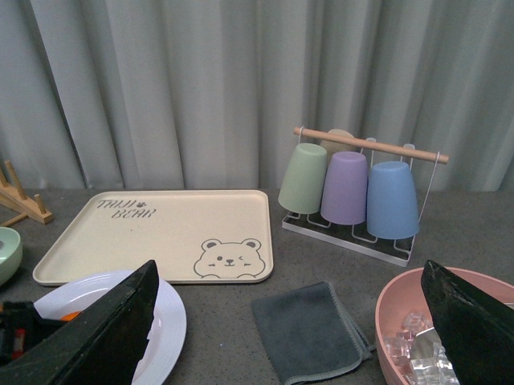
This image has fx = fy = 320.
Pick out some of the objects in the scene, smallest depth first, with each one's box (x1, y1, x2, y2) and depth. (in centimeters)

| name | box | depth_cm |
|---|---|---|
| clear plastic ice cube | [383, 337, 410, 366] | 35.6 |
| white plate | [35, 270, 186, 385] | 38.8 |
| dark gray cloth | [251, 282, 374, 385] | 40.9 |
| blue cup | [367, 161, 419, 240] | 48.1 |
| purple cup | [320, 152, 368, 225] | 51.5 |
| light green bowl | [0, 227, 22, 286] | 52.2 |
| green cup | [278, 143, 328, 214] | 55.5 |
| beige cup | [320, 129, 357, 164] | 55.8 |
| cup drying rack | [282, 127, 449, 267] | 57.6 |
| beige bear tray | [33, 190, 273, 286] | 59.8 |
| wooden dish rack | [0, 160, 54, 227] | 64.6 |

